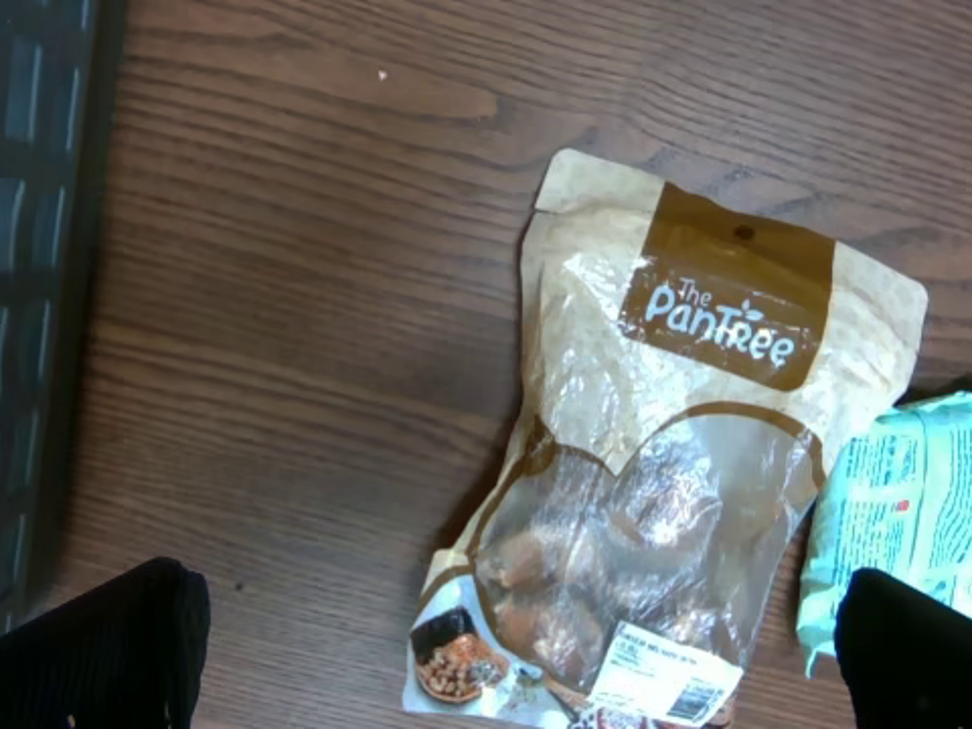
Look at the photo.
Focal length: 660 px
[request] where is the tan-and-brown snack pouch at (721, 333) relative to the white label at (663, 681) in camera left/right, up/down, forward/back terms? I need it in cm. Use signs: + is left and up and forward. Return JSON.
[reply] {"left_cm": -1.7, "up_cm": 13.1, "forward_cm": -1.6}
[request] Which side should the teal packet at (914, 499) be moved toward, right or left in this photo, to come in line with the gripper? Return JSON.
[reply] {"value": "left"}
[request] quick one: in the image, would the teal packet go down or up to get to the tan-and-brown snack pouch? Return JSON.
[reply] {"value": "up"}
